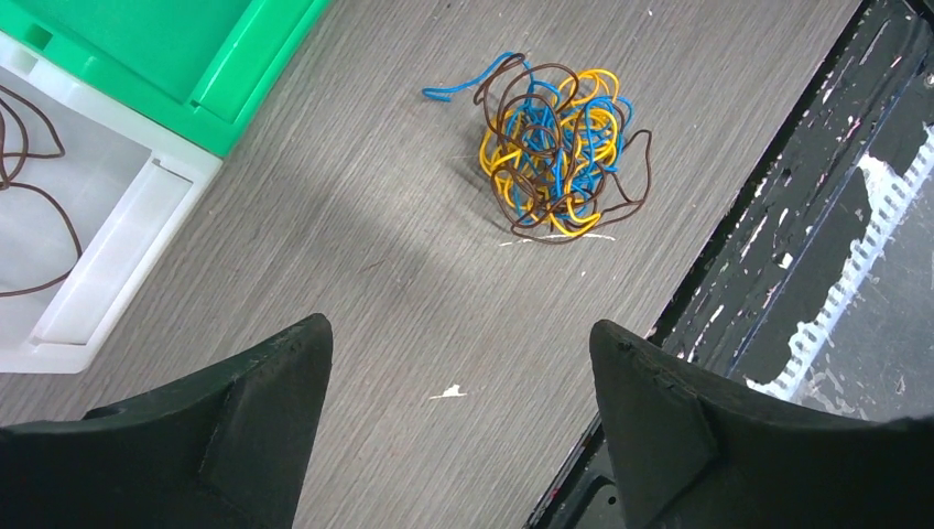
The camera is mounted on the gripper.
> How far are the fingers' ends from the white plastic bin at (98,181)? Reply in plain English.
Something like 209 mm.
